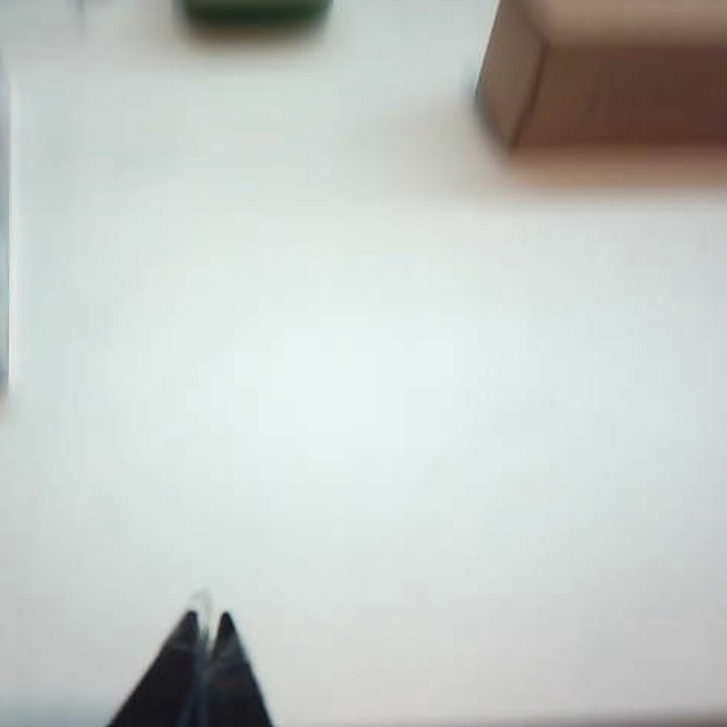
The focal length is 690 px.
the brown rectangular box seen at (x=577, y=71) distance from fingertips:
29.5 cm.
